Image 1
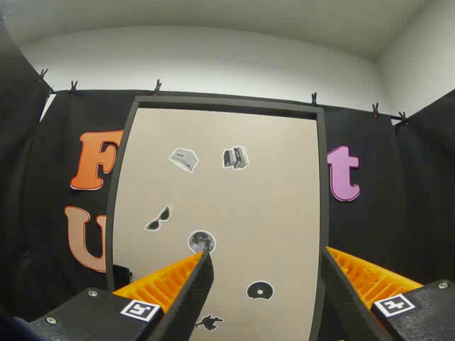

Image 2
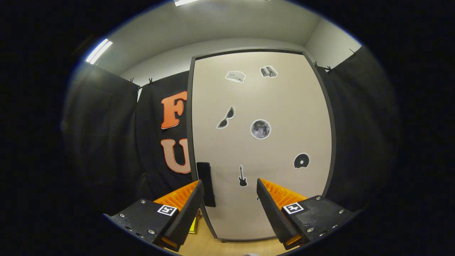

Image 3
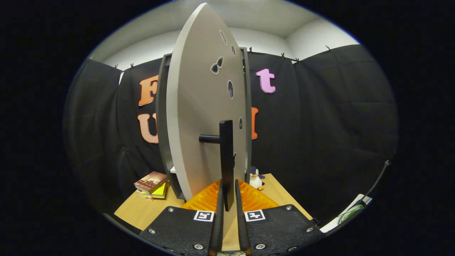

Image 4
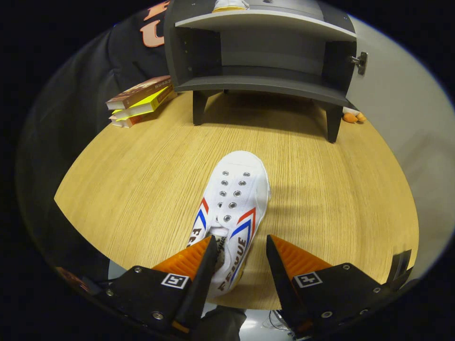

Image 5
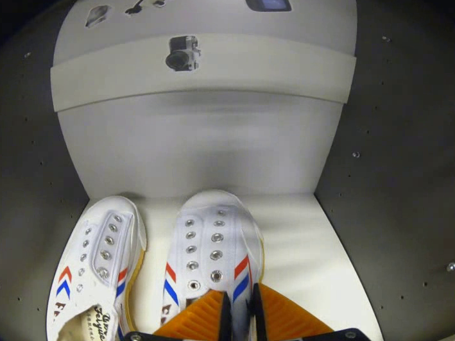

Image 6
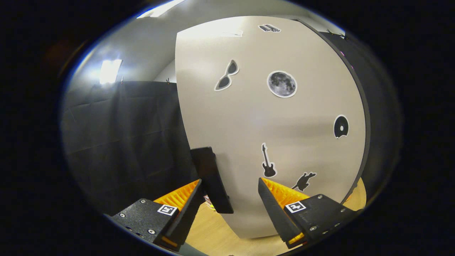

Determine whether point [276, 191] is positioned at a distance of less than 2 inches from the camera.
Nope.
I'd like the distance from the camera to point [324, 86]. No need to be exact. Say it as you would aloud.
Three inches.
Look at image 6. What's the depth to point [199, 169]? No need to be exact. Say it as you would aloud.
Six inches.
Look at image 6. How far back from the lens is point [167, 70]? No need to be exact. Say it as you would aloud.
Seventy-five inches.
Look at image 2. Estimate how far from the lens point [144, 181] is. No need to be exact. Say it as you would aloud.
Twenty-eight inches.
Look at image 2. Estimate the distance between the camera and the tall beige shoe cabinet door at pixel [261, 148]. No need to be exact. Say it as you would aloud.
Ten inches.
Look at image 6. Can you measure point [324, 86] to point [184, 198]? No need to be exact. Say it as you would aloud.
Eight inches.
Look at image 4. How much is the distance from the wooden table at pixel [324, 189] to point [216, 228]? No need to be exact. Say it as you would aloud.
Eight inches.
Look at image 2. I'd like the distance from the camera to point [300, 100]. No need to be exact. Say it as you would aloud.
Nine inches.
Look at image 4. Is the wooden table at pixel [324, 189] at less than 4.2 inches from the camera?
Nope.
